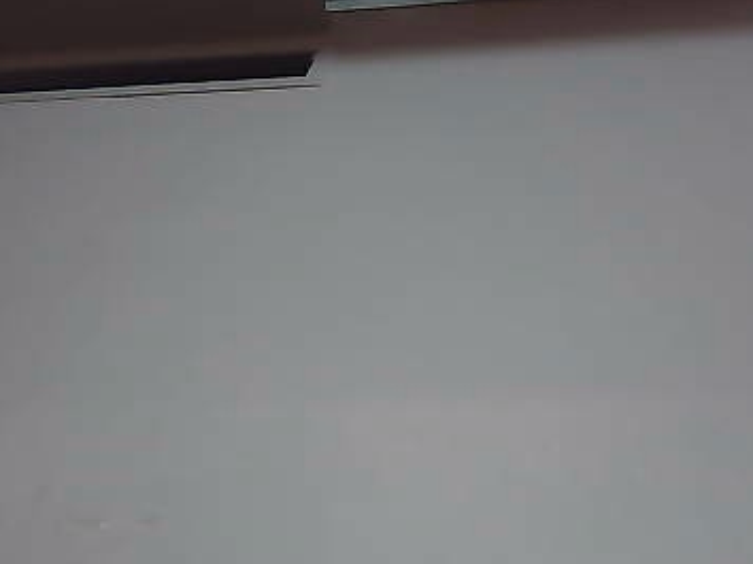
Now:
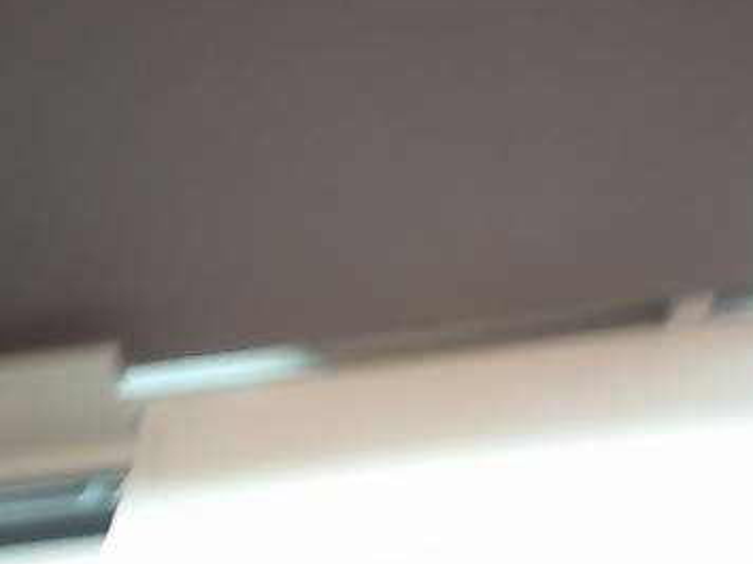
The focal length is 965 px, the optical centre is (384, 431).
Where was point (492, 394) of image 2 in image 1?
[614, 9]
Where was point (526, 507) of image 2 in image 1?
[628, 57]
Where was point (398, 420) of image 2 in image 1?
[535, 21]
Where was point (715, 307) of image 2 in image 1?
out of view
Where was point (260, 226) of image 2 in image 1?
out of view
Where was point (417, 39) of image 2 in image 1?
out of view
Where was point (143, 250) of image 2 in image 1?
out of view
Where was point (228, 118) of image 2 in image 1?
out of view
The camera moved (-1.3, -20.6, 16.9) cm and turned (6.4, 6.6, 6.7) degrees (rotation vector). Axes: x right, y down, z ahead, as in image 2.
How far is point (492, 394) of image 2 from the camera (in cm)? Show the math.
In image 1: (614, 9)
Lens distortion: small
With the camera's turn undone = (614, 9) rotated by (-6.4, -6.6, -6.7) degrees = (451, 122)
Shift in y = 122 - 394 = -272 px
Pixels from centre = 122 - 431 = -309 px
Depth = (focal length · move down - pixels from centre · move ahead) / shift = (965 · (-20.6) - (-309) · 16.9) / (-272) = (-19879 - (-5222.1)) / (-272) = -14656.9 / (-272) = 53.9 cm
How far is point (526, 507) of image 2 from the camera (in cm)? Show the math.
In image 1: (628, 57)
Lens distortion: small
With the camera's turn undone = (628, 57) rotated by (-6.4, -6.6, -6.7) degrees = (470, 164)
Shift in y = 164 - 507 = -343 px
Pixels from centre = 164 - 431 = -267 px
Depth = (focal length · move down - pixels from centre · move ahead) / shift = (965 · (-20.6) - (-267) · 16.9) / (-343) = (-19879 - (-4512.3)) / (-343) = -15366.7 / (-343) = 44.8 cm
